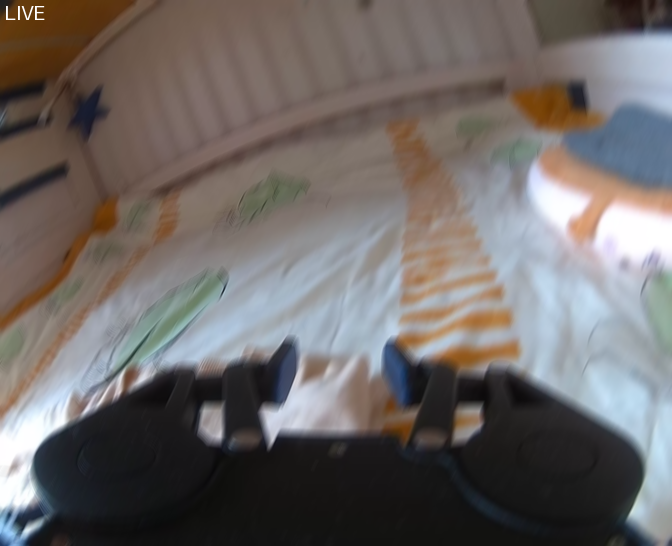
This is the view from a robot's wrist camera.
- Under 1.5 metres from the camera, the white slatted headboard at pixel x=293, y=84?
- Yes
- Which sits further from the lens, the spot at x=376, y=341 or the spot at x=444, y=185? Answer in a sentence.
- Depth comparison of the spot at x=444, y=185 and the spot at x=376, y=341: the farther is the spot at x=444, y=185.
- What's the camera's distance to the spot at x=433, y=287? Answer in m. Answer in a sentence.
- The scene depth at the spot at x=433, y=287 is 0.300 metres.
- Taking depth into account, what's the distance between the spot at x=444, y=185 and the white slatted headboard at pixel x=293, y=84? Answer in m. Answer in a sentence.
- The distance from the spot at x=444, y=185 to the white slatted headboard at pixel x=293, y=84 is 0.735 metres.
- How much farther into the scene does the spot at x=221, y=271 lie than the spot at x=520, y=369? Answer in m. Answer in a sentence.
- Subtracting the depth of the spot at x=520, y=369 from that of the spot at x=221, y=271 gives 0.344 metres.
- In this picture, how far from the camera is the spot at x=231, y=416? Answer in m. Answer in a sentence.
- From the lens, the spot at x=231, y=416 is about 0.064 metres away.
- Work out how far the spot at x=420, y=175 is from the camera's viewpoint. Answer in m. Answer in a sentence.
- As far as I can tell, the spot at x=420, y=175 is 0.646 metres from the camera.
